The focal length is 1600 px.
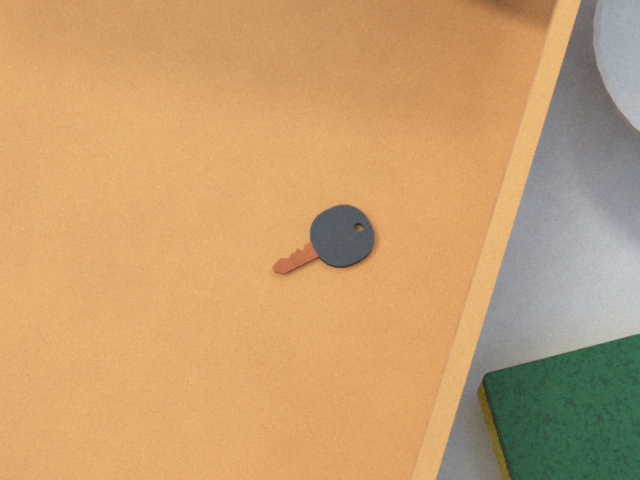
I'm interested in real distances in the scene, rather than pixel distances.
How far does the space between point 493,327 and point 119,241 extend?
16.6cm

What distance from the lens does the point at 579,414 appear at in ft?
2.124

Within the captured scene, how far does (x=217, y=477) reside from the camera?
2.178 feet

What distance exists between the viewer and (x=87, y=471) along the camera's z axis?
664 millimetres

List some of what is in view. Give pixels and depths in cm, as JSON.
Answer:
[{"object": "key", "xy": [333, 240], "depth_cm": 69.3}]

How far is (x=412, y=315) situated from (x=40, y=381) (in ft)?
0.526

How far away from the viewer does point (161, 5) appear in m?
0.730

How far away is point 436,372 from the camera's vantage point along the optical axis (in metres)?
0.678

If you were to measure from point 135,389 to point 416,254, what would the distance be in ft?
0.439

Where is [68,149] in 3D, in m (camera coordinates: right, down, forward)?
(-0.111, -0.040, 0.708)

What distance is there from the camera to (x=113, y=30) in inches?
28.59

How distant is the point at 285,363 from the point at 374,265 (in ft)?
0.190

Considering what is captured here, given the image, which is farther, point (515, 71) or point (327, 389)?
point (515, 71)

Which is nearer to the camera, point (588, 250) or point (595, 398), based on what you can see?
point (595, 398)

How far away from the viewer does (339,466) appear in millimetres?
665

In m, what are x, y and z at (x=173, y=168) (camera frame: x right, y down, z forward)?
(-0.065, -0.032, 0.706)

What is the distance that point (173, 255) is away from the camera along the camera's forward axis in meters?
0.693
